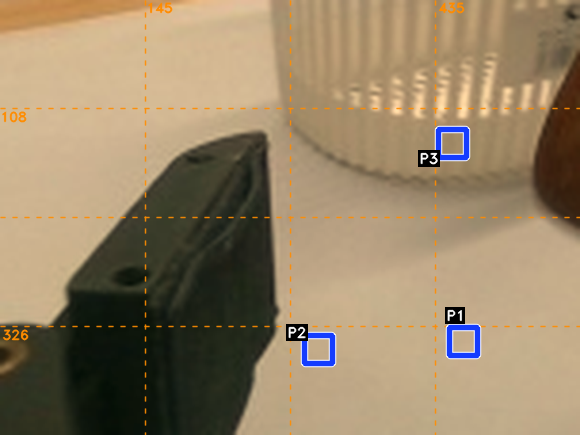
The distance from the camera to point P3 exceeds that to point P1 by 0.05 meters.
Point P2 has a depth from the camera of 0.25 meters.
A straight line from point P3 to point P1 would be 0.08 meters long.
